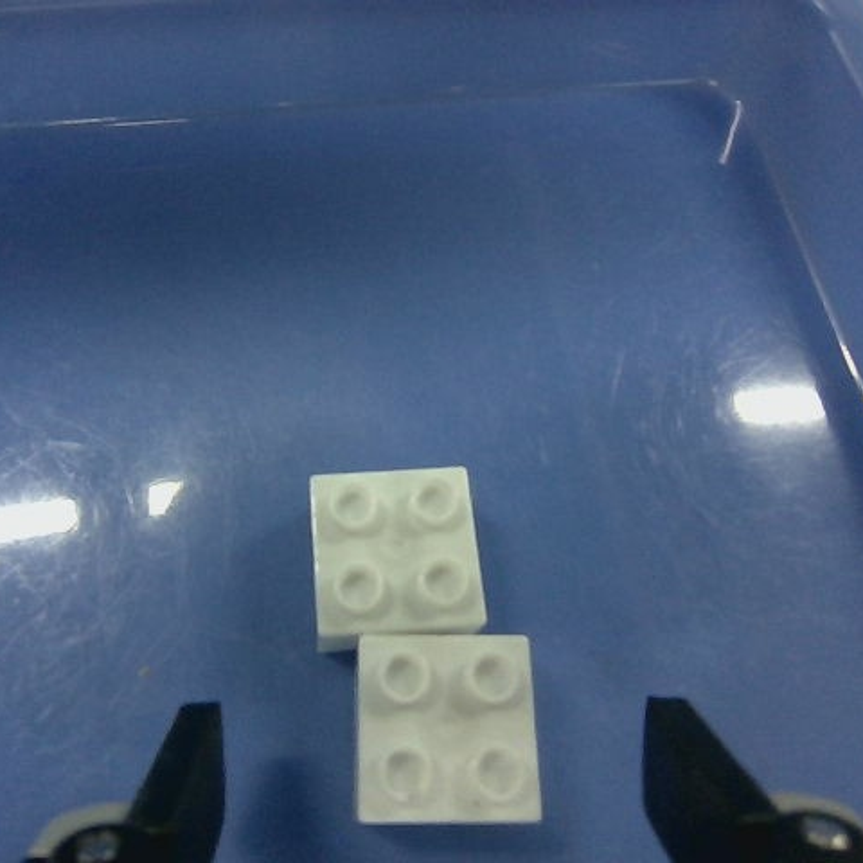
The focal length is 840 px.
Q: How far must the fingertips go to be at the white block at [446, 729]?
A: I estimate 0.4 inches.
